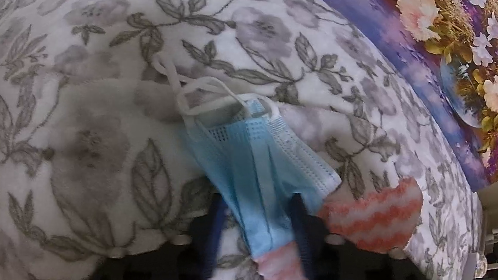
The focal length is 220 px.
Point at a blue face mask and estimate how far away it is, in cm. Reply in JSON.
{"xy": [243, 144], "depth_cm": 11.1}
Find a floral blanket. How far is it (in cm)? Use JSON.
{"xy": [86, 173], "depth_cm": 10.3}
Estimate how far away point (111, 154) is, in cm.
11.3
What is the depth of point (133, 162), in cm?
11.8
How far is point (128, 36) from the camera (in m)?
0.139
